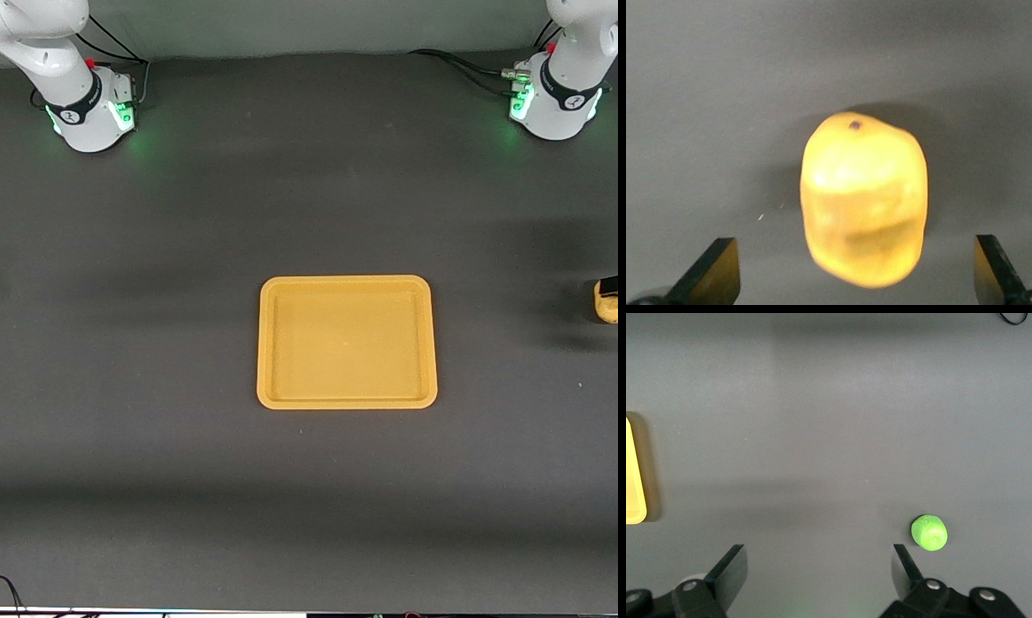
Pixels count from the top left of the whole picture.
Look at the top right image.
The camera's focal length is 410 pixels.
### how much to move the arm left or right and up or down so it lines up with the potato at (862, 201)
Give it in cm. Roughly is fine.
0 centimeters to the right / 2 centimeters up.

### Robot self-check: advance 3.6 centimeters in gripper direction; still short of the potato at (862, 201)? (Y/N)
N.

